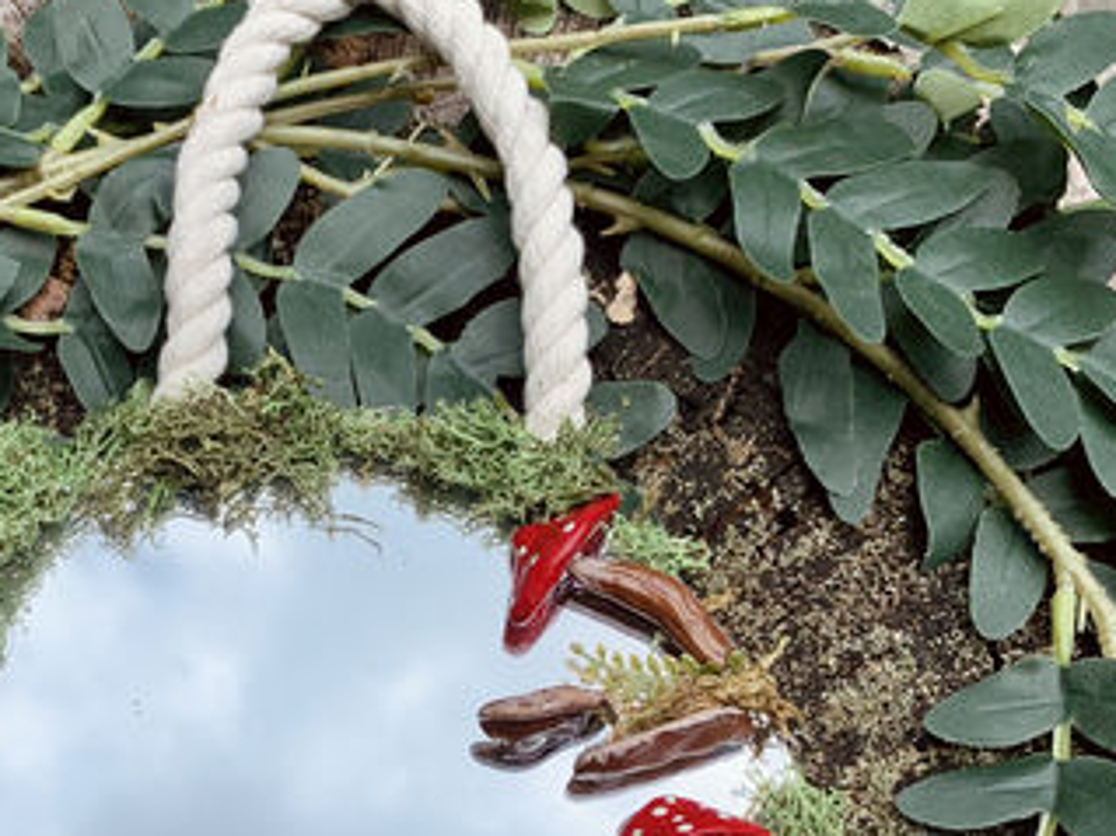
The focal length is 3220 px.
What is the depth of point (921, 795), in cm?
60.9
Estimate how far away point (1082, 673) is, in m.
0.61
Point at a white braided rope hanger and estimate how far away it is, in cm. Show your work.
Pixel: (491, 110)
Opposite edges: (211, 75), (585, 281)
Size in pixels = sqrt((585 - 211)**2 + (281 - 75)**2) = 427 px
Real size ~ 8.3 cm
Depth = focal length * real size / size in pixels = 3220 * 8.3 / 427 = 62.6 cm
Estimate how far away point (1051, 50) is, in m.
0.63
